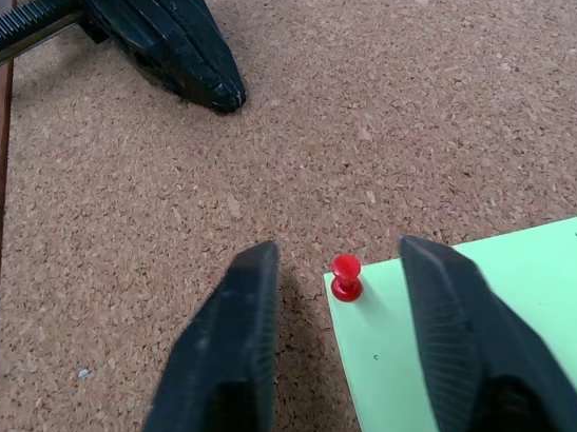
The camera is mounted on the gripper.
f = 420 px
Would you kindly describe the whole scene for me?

A brown, speckled cork surface fills most of the view, with a light green sheet of paper held at its corner by a red pushpin. Two dark, blurry gripper fingers reach in from the bottom on either side of the pin. A black object with a ridged rod is partly visible at the top left.

Can you tell how far the green note seen at (554, 298) is from the camera?

0.099 m, roughly.

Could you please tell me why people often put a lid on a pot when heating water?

A lid traps heat and steam, so the water boils faster and uses less energy.

Along the viewing direction, how far away is the red pushpin seen at (345, 277)?

That's 0.098 m.

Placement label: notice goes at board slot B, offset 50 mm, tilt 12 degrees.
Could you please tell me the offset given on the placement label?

The offset given on the label is 50 mm.

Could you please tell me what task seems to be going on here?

The gripper seems to be either pinning a piece of paper to a corkboard or removing its pin.

